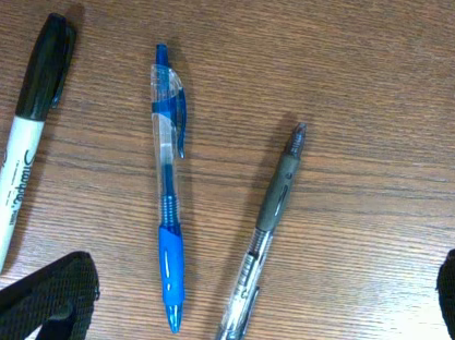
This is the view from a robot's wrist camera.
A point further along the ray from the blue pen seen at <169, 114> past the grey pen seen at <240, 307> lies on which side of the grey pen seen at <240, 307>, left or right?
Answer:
right
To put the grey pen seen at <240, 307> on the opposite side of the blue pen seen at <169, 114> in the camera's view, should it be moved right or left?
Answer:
left
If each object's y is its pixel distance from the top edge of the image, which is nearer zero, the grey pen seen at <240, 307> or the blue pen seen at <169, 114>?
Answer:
the blue pen
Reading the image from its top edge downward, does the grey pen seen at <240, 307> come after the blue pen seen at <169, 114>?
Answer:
yes
